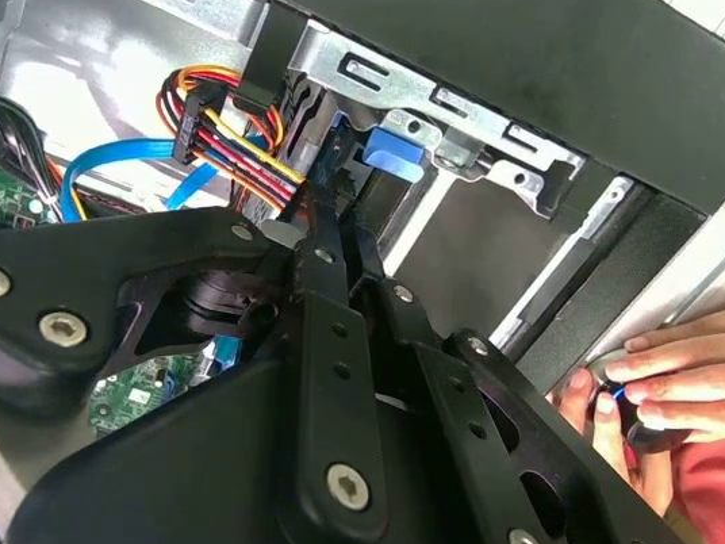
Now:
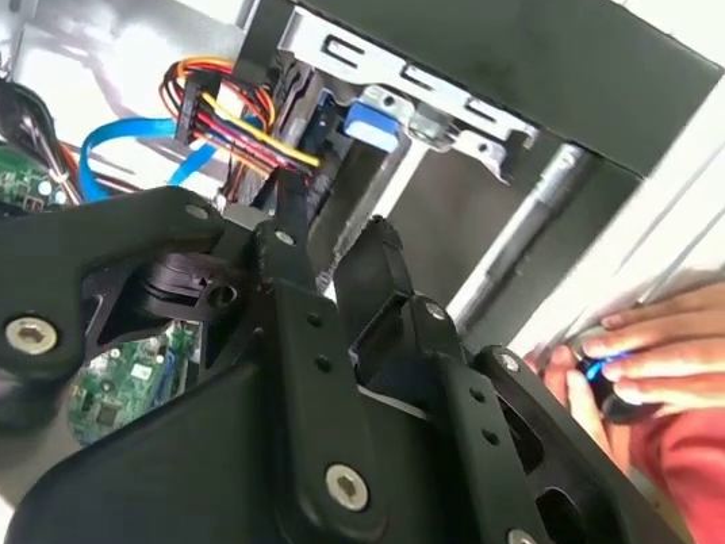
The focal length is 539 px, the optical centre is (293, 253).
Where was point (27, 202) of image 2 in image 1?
[17, 220]
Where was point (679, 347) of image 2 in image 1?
[705, 370]
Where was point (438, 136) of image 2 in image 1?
[468, 163]
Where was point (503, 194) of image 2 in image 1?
[541, 229]
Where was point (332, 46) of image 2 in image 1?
[350, 66]
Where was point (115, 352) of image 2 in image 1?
[113, 377]
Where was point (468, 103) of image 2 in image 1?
[507, 131]
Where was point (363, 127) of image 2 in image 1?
[384, 156]
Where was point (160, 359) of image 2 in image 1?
[159, 384]
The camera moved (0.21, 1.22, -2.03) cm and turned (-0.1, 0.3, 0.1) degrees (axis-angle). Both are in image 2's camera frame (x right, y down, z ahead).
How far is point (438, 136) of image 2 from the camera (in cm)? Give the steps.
Match in image 1: (468, 163)
Lens distortion: small
With the camera's turn undone = (468, 163) rotated by (0.1, -0.3, -0.1) degrees = (465, 162)
Disparity in x = 465 - 438 = 27 px
Pixels from centre = 465 - 293 = 172 px
Depth = (focal length · move right - pixels from centre · move ahead) / disparity = (539 · 0.21 - 172 · (-2.03)) / 27 = (113.19 - (-349.16)) / 27 = 462.35 / 27 = 17.1 cm
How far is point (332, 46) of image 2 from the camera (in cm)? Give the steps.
Match in image 1: (350, 66)
Lens distortion: small
With the camera's turn undone = (350, 66) rotated by (0.1, -0.3, -0.1) degrees = (347, 65)
Disparity in y = 65 - 46 = 19 px
Pixels from centre = 65 - 253 = -188 px
Depth = (focal length · move down - pixels from centre · move ahead) / disparity = (539 · 1.22 - (-188) · (-2.03)) / 19 = (657.58 - 381.64) / 19 = 275.94 / 19 = 14.5 cm
